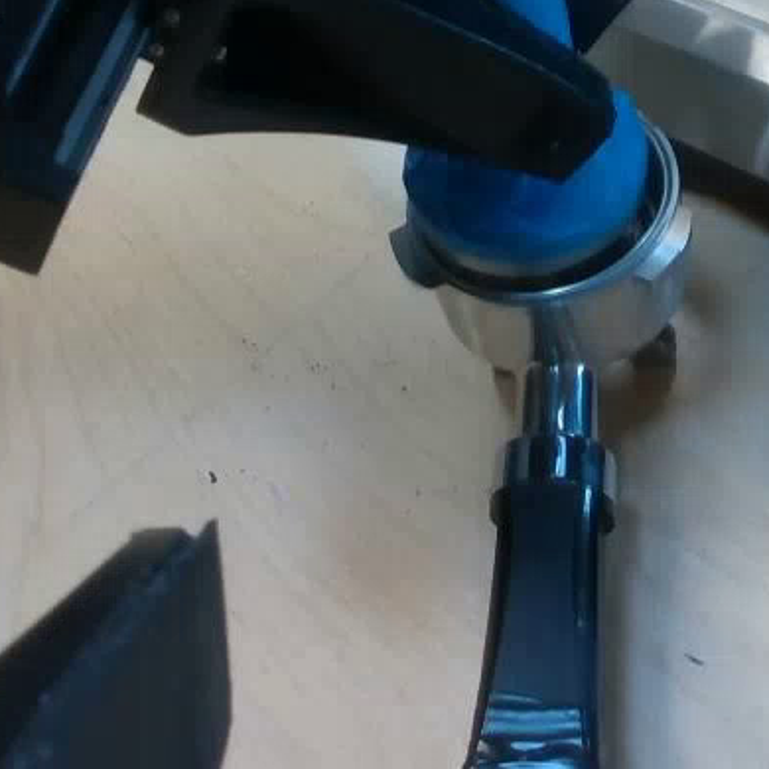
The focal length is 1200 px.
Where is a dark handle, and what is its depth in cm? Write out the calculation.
Position in the image: (539, 691)
Opposite edges: (491, 601), (595, 606)
Apparent size = sqrt((595 - 491)^2 + (606 - 601)^2) = 104 px
Actual size ≈ 2.0 cm
Distance from the camera = focal length * actual size / apparent size = 1200 * 2.0 / 104 = 23.1 cm
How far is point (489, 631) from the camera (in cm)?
23.3
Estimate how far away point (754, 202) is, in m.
0.337
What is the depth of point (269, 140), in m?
0.399
